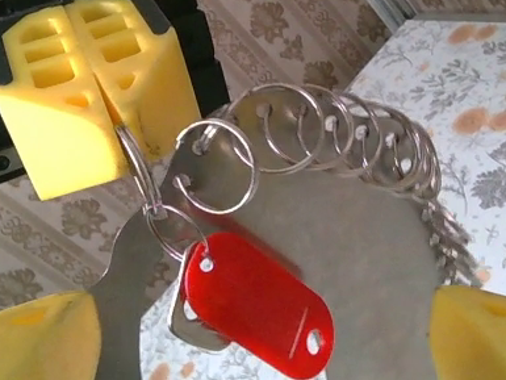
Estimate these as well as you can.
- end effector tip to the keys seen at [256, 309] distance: 52mm.
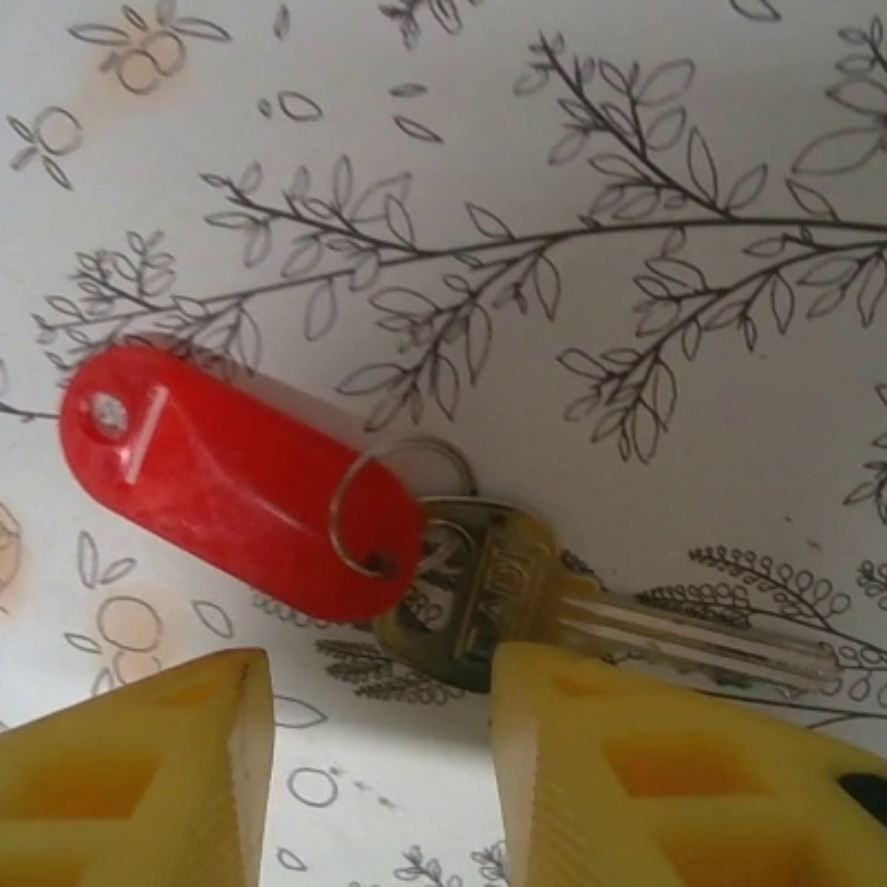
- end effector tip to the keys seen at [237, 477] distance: 29mm.
